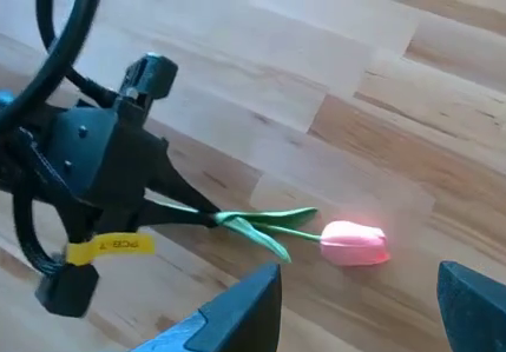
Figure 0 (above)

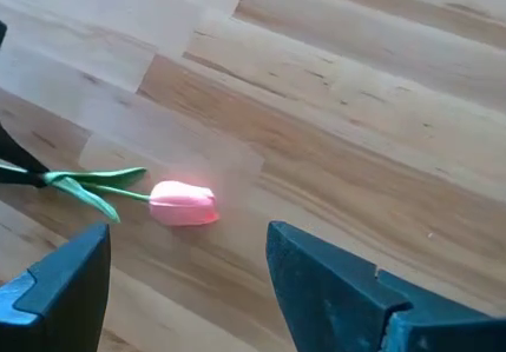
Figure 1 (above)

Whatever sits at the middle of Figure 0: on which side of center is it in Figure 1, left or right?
Left
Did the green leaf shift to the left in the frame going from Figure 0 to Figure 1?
Yes
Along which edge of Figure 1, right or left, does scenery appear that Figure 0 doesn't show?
Right
